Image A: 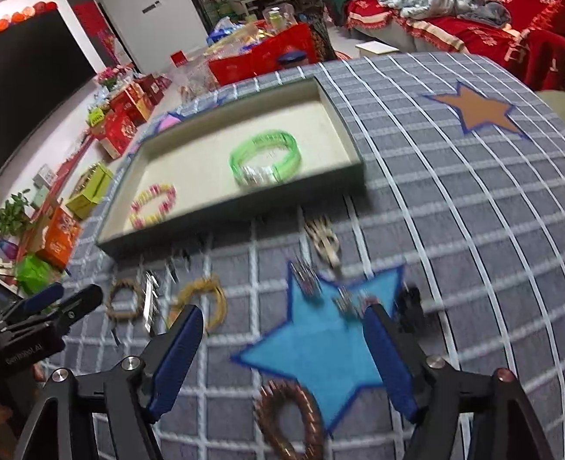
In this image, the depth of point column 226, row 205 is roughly 22.1 cm.
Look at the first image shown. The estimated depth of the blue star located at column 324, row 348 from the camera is 15.8 cm.
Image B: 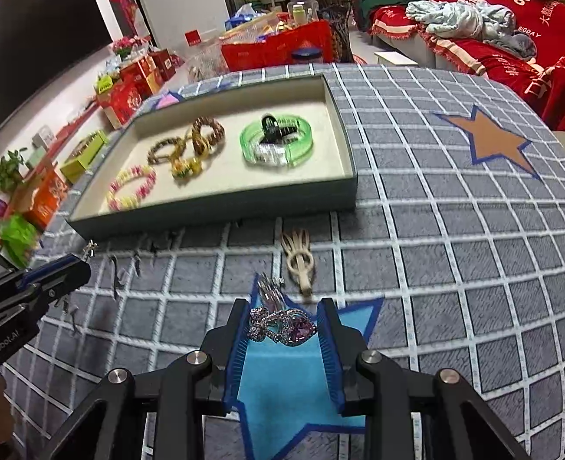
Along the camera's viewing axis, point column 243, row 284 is 18.2 cm out.
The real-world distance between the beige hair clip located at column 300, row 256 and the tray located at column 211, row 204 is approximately 7.9 cm.
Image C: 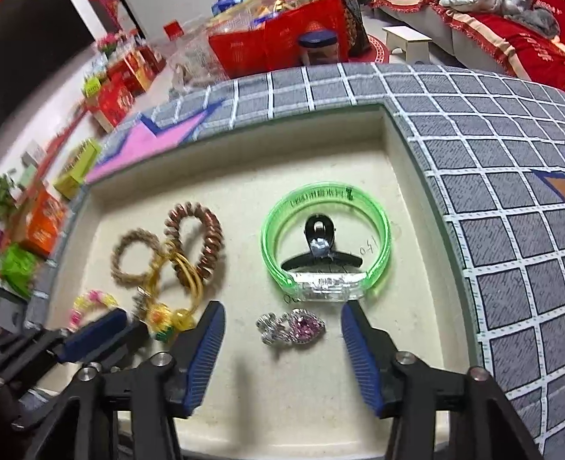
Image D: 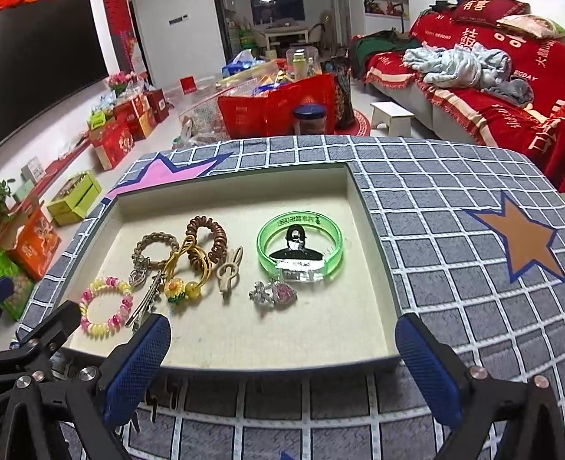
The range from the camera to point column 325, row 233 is 24.8 cm.
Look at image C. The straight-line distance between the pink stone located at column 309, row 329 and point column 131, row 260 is 15.3 cm.
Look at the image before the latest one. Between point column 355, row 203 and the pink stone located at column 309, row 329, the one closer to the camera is the pink stone located at column 309, row 329.
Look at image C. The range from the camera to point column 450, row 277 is 10.7 cm.
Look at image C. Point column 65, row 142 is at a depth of 132.7 cm.
